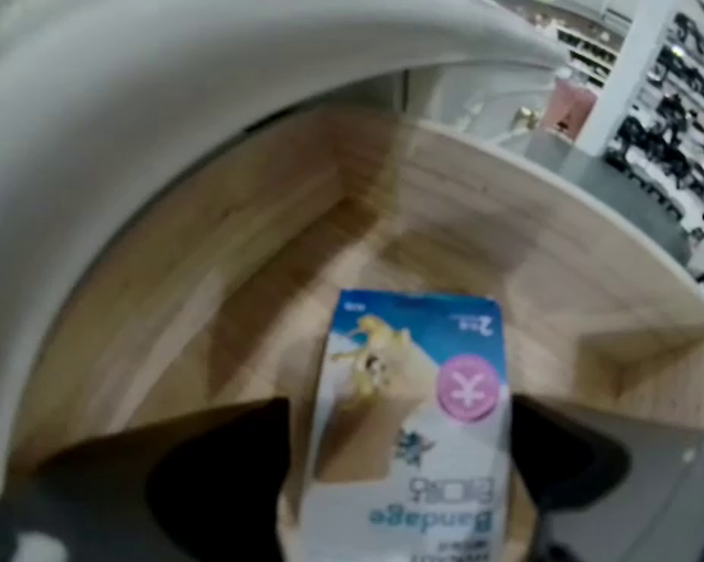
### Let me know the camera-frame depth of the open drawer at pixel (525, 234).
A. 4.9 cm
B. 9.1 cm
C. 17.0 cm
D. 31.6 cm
B.

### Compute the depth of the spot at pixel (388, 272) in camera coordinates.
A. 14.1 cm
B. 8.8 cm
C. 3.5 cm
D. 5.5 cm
A.

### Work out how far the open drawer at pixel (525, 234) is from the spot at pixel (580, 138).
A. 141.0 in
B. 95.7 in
B.

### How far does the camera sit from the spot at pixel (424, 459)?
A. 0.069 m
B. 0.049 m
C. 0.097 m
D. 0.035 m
A.

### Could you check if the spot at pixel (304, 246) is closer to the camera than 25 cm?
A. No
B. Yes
B.

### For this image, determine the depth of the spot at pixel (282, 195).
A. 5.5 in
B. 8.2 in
A.

